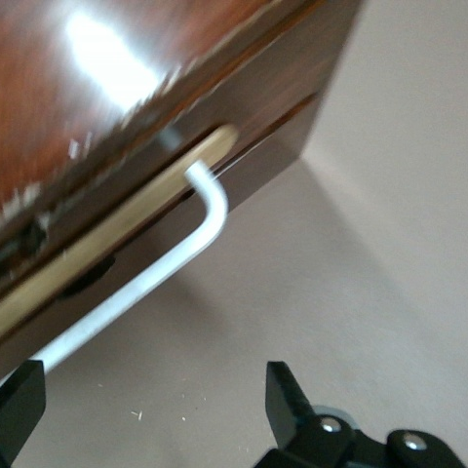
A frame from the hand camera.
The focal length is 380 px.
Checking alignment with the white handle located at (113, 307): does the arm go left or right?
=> Looks like left.
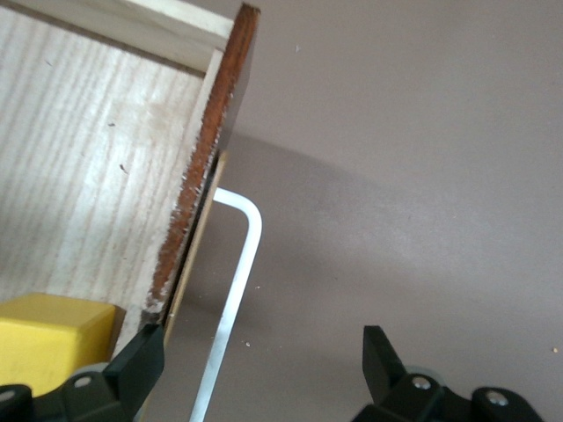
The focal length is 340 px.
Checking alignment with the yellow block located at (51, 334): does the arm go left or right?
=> Looks like left.
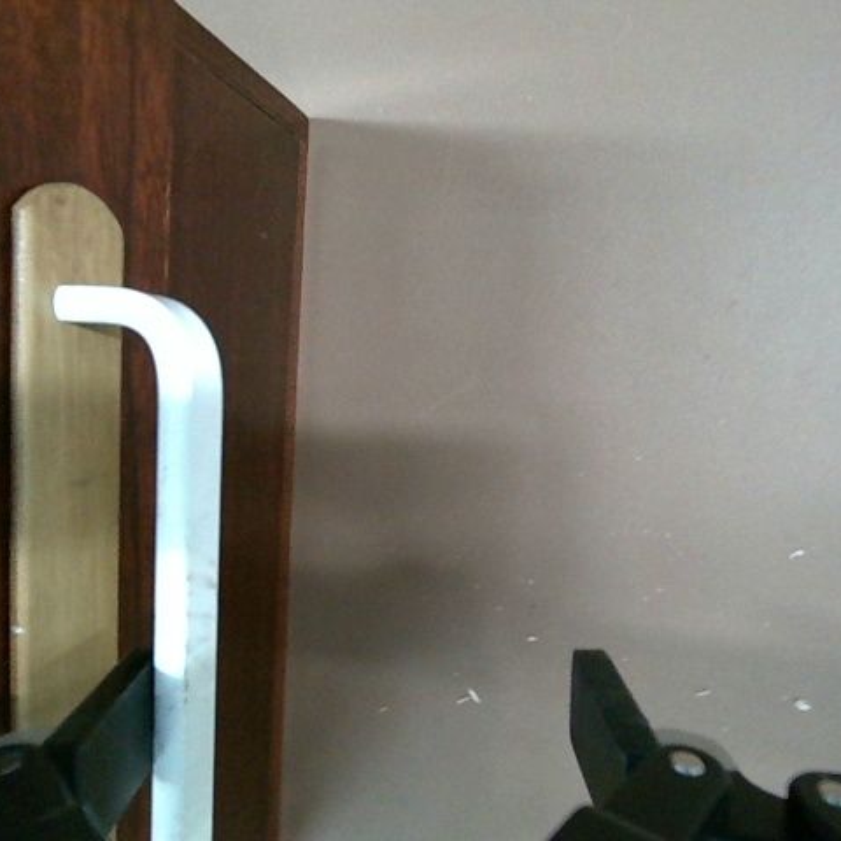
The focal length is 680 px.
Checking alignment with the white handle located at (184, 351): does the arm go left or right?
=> Looks like left.
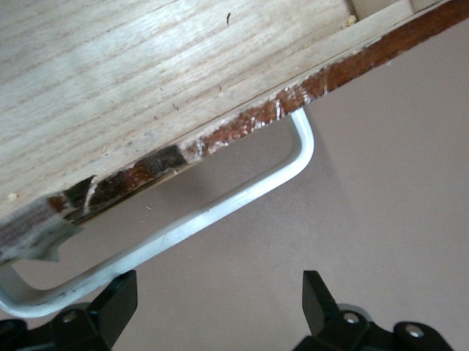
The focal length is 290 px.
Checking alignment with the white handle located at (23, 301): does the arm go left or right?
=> Looks like left.
